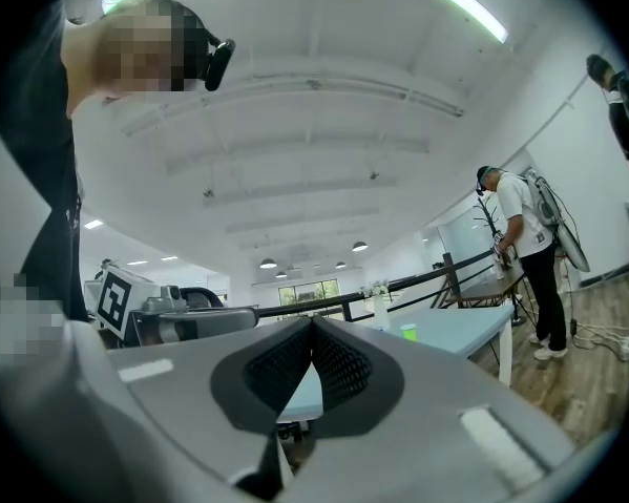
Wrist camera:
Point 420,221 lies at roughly 3.8 m from the camera.
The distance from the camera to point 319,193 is 4.2 m.
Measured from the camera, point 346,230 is 6.5 m away.
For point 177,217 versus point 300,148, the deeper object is point 177,217.
